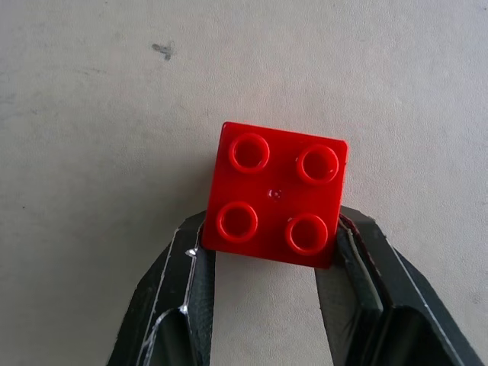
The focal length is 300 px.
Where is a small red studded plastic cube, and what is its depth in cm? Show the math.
Pixel: (273, 207)
Endpoints: (212, 184), (339, 205)
Span in the image = √((339 - 212)² + (205 - 184)²) = 129 px
Actual span ≈ 3.2 cm
Distance = focal length · actual span / span in the image = 300 · 3.2 / 129 = 7.4 cm
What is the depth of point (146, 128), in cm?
11.2
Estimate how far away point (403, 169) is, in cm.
11.1
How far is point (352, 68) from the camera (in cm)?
11.4
